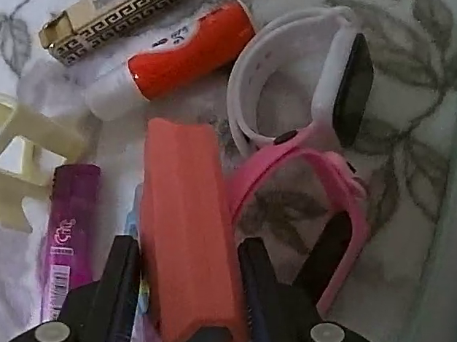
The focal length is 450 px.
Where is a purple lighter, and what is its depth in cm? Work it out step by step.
Location: (68, 231)
Opposite edges: (44, 241), (94, 244)
Span in pixels = √((94 - 44)² + (244 - 241)²) = 50 px
Physical span ≈ 2.0 cm
Distance = focal length · physical span / span in pixels = 450 · 2.0 / 50 = 18.0 cm
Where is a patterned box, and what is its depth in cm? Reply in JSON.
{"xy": [130, 5], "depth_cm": 19.4}
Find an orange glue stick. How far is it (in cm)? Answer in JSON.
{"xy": [188, 52], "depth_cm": 17.0}
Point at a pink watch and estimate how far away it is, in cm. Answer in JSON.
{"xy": [319, 201], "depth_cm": 15.5}
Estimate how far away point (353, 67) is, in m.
0.14
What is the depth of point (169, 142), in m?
0.12
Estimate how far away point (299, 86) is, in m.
0.17
